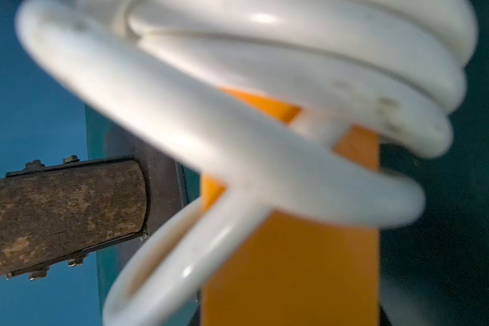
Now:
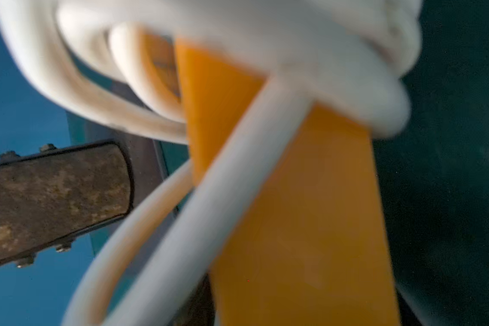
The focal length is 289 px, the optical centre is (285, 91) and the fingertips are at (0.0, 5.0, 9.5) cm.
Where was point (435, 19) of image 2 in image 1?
[488, 94]
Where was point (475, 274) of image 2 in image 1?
out of view
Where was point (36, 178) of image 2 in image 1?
[59, 190]
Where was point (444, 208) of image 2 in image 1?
[488, 287]
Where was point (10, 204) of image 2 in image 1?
[31, 215]
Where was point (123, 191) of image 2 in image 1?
[139, 210]
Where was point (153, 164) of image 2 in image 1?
[172, 187]
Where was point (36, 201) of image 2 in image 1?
[56, 214]
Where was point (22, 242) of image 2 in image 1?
[38, 254]
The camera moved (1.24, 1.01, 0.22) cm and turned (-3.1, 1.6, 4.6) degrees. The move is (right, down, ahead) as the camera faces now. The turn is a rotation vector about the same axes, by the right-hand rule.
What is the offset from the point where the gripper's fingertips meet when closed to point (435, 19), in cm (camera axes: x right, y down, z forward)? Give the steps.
Match in image 1: (488, 94)
Lens distortion: small, but non-square pixels can throw off triangulation
Estimated depth ≈ 7.7 cm
Right of the camera = (x − centre x) × depth / focal length = (435 − 285) × 7.7 / 289 = 4.0 cm
Down from the camera = (y − centre y) × depth / focal length = (19 − 91) × 7.7 / 289 = -1.9 cm
Offset = (right, down, depth) − fingertips = (4.0, -1.9, 7.7) − (0.0, 5.0, 9.5) = (4.0, -6.9, -1.8) cm
Between the fingers? no
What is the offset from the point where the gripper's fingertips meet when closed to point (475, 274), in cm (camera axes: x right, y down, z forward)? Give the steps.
Match in image 1: out of view, so can't triangulate
Estimated depth ≈ 7.6 cm
Right of the camera ≈ 5.0 cm
Down from the camera ≈ 4.5 cm
Offset = (right, down, depth) − fingertips = (5.0, 4.5, 7.6) − (0.0, 5.0, 9.5) = (5.0, -0.5, -1.9) cm
Between the fingers? no
